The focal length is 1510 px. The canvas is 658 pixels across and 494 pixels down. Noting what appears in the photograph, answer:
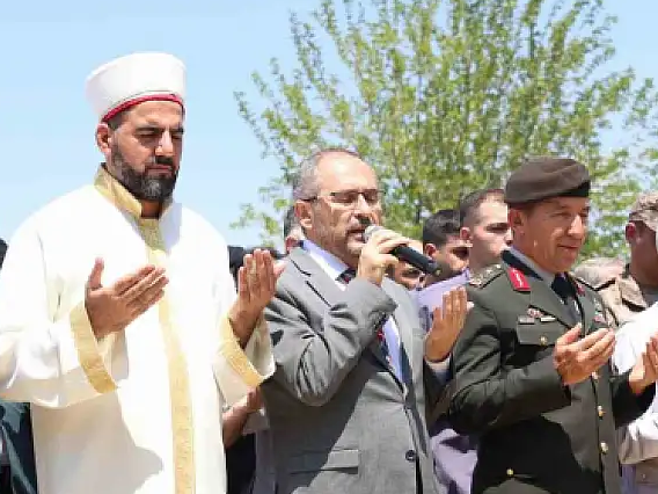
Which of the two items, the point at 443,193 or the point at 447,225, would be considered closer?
the point at 447,225

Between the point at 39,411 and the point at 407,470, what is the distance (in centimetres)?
142

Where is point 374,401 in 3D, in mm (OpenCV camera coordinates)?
(168, 569, 5549)

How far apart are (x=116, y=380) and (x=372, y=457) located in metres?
1.16

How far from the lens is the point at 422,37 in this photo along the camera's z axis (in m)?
29.8

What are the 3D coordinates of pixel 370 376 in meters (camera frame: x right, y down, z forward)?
(0.15, 0.48, 5.59)

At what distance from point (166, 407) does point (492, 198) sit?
3767 millimetres

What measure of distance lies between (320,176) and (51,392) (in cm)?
181

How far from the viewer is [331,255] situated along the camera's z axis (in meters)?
5.94

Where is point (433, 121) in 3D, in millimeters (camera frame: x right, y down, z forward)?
(2001, -2398, 28847)

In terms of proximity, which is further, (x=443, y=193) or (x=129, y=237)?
(x=443, y=193)

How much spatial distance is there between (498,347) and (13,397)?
2092 millimetres

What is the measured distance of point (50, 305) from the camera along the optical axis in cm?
482

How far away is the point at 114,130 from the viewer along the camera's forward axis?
5081 mm

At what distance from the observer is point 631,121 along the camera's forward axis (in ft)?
96.7

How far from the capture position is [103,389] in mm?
4490

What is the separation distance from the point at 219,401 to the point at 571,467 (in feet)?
5.04

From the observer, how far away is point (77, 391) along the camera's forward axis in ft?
14.7

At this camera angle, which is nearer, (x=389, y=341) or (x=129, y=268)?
(x=129, y=268)

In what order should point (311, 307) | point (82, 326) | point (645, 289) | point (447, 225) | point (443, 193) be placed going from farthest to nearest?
1. point (443, 193)
2. point (447, 225)
3. point (645, 289)
4. point (311, 307)
5. point (82, 326)

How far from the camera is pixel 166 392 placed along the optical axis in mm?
4818

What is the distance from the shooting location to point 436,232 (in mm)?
9512

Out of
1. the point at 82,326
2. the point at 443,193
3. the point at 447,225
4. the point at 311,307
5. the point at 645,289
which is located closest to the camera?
the point at 82,326
